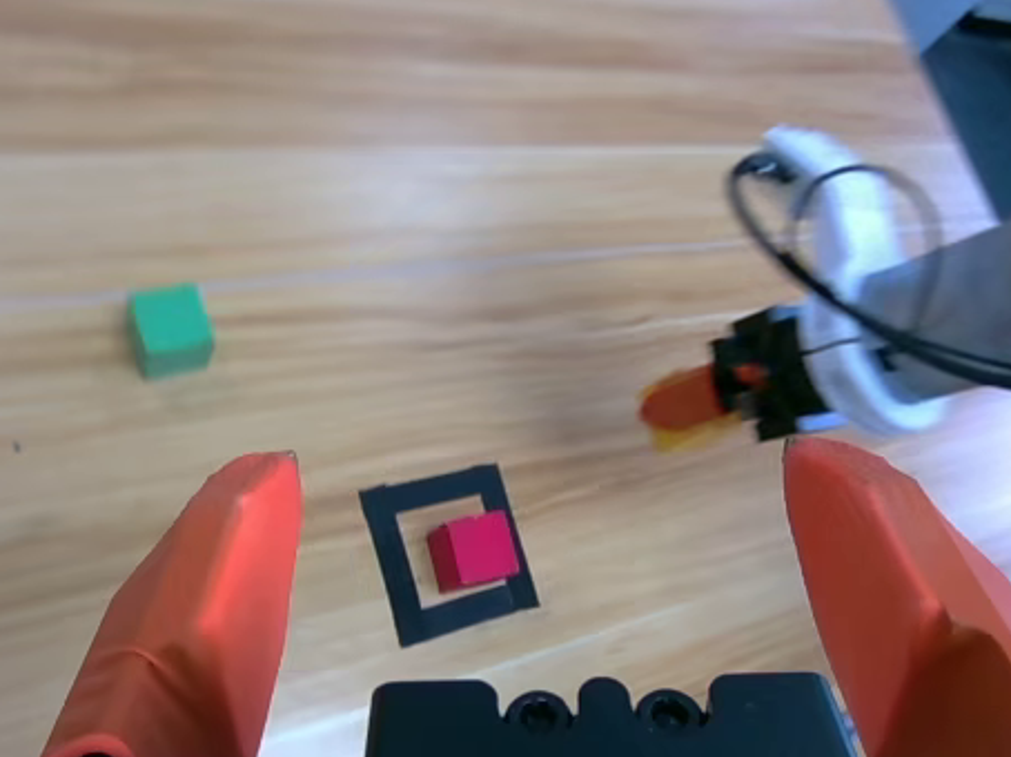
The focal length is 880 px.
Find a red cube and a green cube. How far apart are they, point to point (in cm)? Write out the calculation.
Red cube: pixel (475, 548), depth ≈ 54.3 cm
Green cube: pixel (172, 328), depth ≈ 50.9 cm
Offset in the image plane ≈ 22.0 cm
Depth offset = 54.3 − 50.9 = 3.4 cm
Total distance = √(offset in the image plane² + depth offset²) = √(22.0² + 3.4²) = 22.3 cm
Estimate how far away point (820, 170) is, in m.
0.427
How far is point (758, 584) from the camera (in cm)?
66.4
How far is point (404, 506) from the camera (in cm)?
57.2
